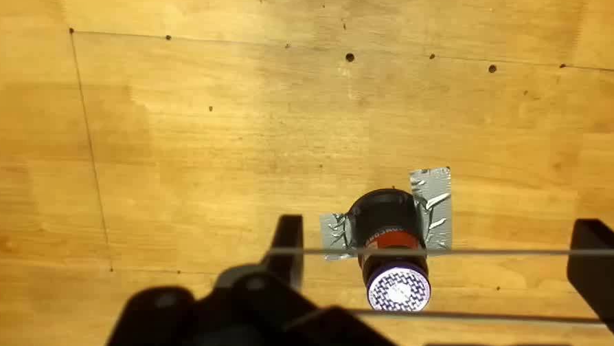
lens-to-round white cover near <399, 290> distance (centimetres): 50.8
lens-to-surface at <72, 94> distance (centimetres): 58.6
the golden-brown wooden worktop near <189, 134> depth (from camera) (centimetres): 59.7
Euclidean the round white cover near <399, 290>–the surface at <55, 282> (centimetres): 46.7
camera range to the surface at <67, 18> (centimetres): 55.0
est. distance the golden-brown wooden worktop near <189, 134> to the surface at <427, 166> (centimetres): 28.3
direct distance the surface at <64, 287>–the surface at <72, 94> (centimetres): 27.4
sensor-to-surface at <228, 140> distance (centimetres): 59.8
